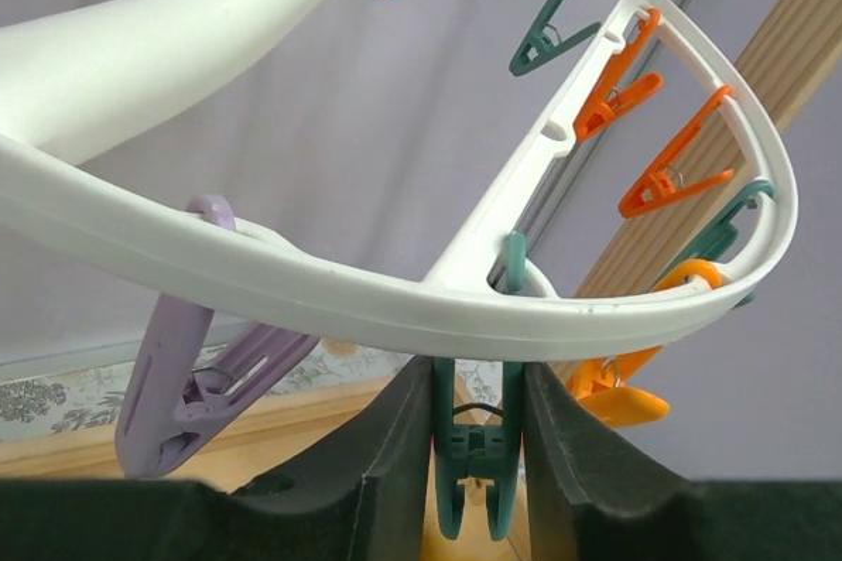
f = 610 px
- end effector lateral offset to the teal clip @ (475, 448): left by 0.001 m
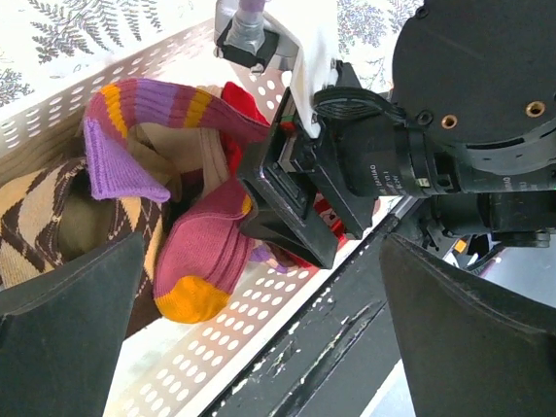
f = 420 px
- end effector lateral offset to the white basket @ (173, 388): left by 0.063 m
